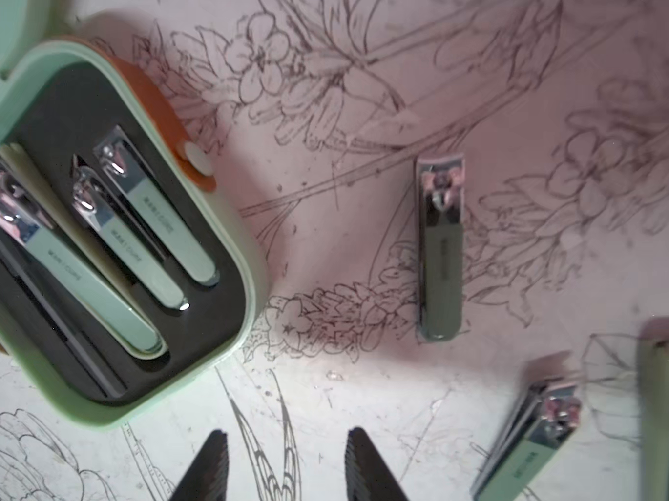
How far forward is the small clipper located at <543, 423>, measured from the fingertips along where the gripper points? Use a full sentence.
Measured along the approach axis, the fingertips are short of the small clipper located at <543, 423> by 8 mm.
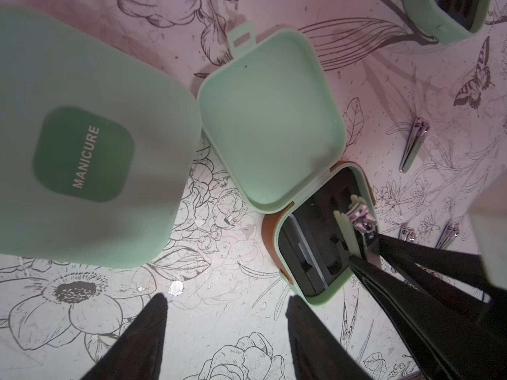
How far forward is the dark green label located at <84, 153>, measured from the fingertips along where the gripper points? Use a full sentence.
Measured along the approach axis, the fingertips are short of the dark green label located at <84, 153> by 40 mm.
